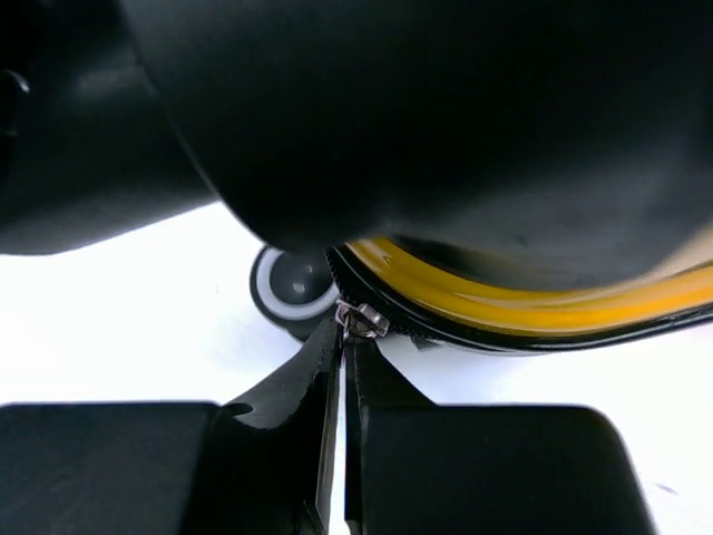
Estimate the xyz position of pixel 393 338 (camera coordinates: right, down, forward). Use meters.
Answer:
(0.017, 0.035, 0.242)

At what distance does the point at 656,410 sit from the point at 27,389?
0.36m

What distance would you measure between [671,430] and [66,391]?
33.8 centimetres

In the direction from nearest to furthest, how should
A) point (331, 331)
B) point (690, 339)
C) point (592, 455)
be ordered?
point (592, 455) < point (331, 331) < point (690, 339)

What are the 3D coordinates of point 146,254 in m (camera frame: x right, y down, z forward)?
(-0.146, -0.013, 0.298)

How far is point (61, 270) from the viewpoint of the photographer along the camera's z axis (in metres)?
0.31

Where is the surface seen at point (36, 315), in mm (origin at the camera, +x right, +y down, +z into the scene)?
(-227, 29, 306)

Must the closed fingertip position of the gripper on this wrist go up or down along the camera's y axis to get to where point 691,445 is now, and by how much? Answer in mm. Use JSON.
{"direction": "down", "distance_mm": 56}

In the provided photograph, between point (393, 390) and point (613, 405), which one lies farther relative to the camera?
point (613, 405)

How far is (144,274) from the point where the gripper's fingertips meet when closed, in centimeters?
20.2

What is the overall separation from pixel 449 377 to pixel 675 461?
0.336 ft

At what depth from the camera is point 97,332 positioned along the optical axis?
0.29 meters

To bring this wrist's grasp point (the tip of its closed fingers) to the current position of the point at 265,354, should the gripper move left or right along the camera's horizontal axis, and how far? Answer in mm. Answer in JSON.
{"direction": "left", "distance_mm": 50}

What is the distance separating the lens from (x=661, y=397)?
0.662 feet

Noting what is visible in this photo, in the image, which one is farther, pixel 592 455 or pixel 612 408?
pixel 612 408

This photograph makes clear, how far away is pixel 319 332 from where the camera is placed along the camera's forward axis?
13.0 centimetres

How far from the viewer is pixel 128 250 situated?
0.30 m

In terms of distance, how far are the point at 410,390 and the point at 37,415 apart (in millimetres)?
65

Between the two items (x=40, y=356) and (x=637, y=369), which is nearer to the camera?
(x=637, y=369)

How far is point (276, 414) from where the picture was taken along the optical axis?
0.07 metres

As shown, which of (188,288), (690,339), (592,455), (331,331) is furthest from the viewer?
(188,288)

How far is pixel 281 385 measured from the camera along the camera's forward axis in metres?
0.09

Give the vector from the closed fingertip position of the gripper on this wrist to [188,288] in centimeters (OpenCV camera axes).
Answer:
(-10.5, -1.0, 13.3)

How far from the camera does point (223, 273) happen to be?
279 millimetres

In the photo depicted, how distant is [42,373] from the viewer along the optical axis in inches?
11.43

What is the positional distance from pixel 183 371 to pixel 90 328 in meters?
0.08
